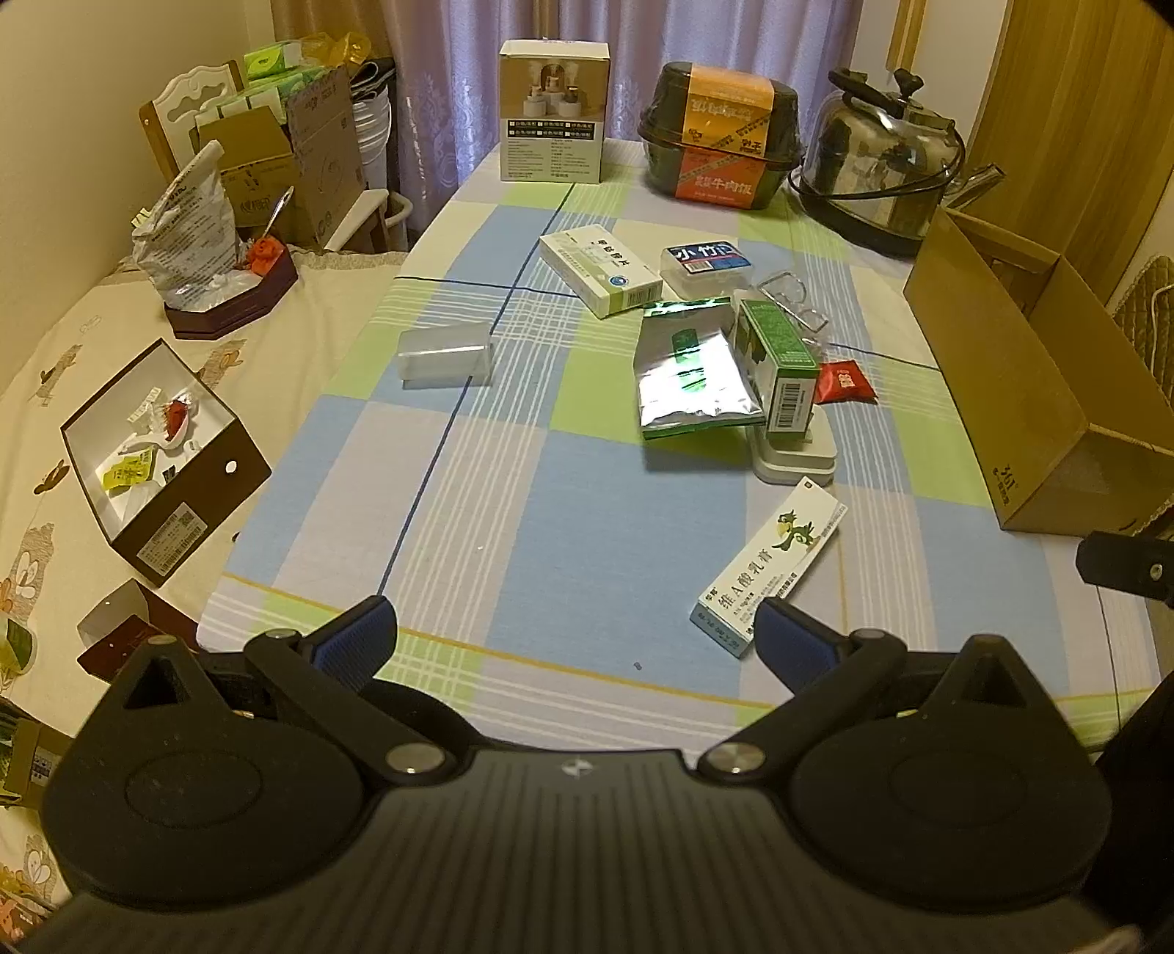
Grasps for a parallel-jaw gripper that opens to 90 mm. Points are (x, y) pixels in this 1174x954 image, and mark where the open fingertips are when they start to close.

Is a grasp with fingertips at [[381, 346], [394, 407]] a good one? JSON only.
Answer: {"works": false, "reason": "misses"}

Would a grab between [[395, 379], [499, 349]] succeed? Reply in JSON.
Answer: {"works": true}

